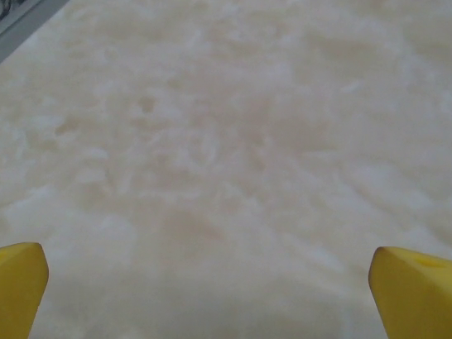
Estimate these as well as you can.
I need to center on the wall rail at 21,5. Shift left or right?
The answer is left.
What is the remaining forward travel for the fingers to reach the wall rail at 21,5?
Approximately 29.7 cm.
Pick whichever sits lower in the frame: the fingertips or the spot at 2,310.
In the frame, the spot at 2,310 appears lower than the fingertips.
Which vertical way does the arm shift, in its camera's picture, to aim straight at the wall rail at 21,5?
Move the hand up.
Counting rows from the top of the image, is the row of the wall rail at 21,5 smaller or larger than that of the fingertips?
The row number is smaller for the wall rail at 21,5.
